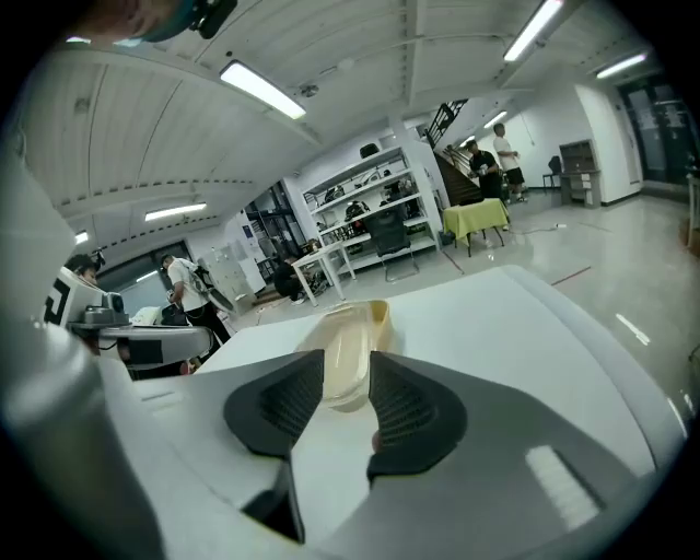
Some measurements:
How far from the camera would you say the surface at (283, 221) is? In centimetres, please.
approx. 553.7 cm
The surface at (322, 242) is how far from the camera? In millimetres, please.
approx. 3162 mm
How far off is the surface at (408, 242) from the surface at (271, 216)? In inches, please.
approx. 197.7 in
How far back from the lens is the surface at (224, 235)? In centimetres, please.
approx. 451.8 cm
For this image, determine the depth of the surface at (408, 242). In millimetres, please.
approx. 2138 mm
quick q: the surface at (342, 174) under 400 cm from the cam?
yes
